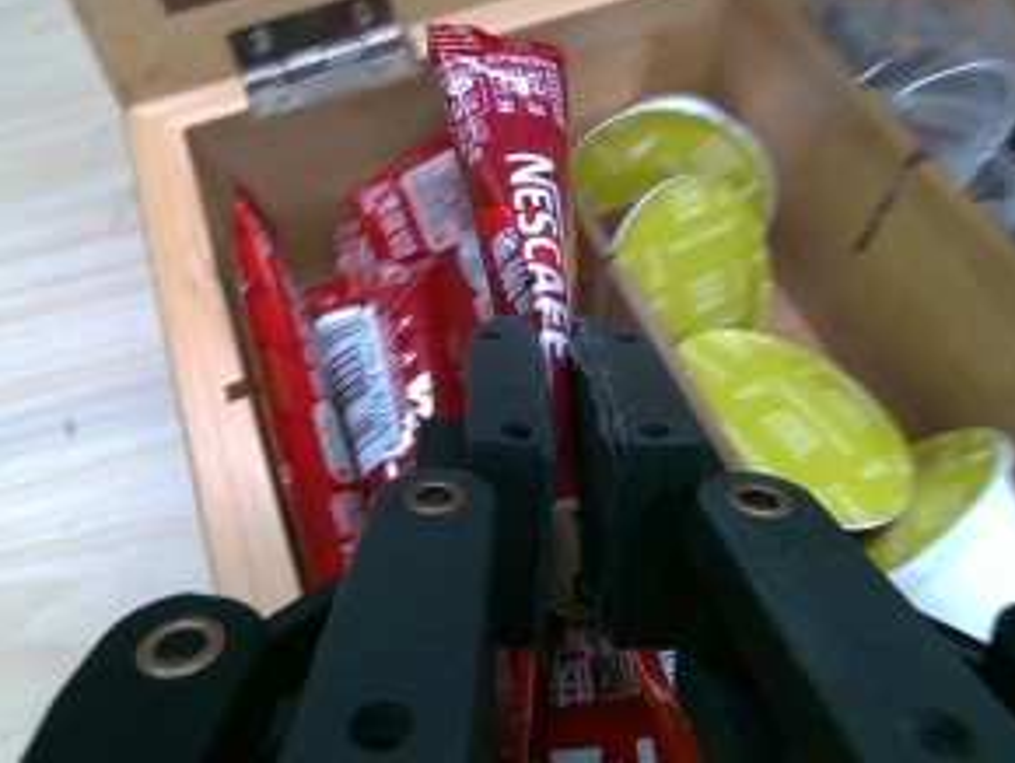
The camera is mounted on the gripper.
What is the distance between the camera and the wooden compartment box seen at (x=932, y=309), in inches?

6.3 in

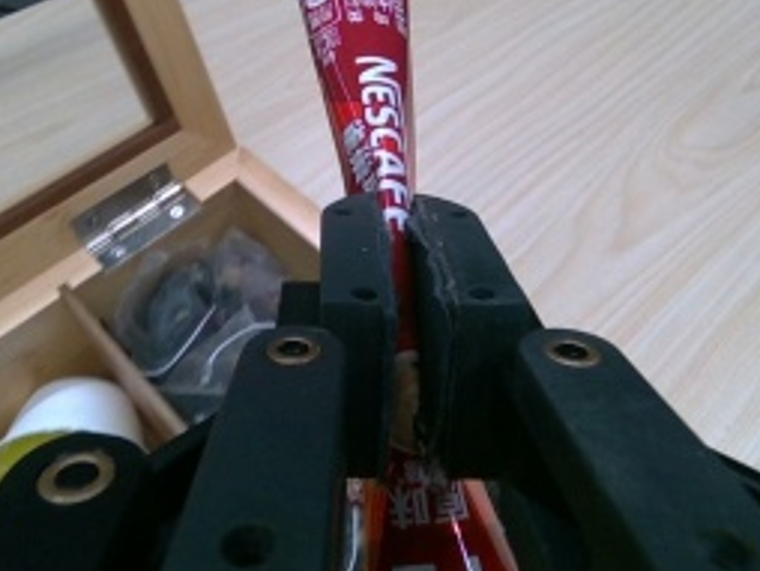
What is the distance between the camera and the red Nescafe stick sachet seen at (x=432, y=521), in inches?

3.4 in

